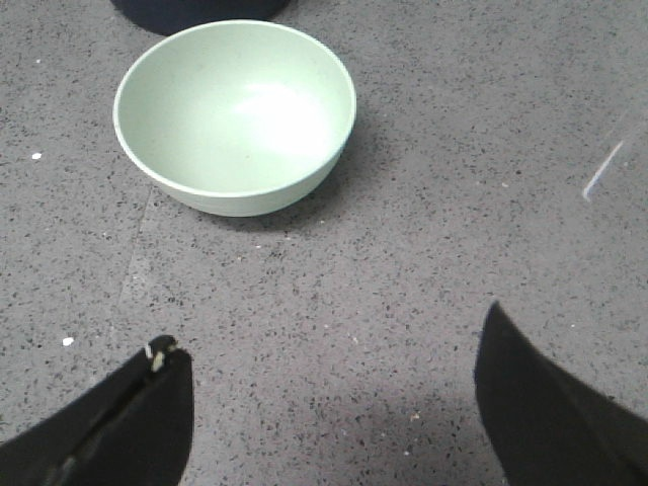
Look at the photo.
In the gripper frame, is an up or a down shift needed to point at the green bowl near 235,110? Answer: up
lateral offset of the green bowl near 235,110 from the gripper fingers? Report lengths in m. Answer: left by 0.063
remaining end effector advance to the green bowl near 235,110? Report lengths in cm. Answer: 24.8
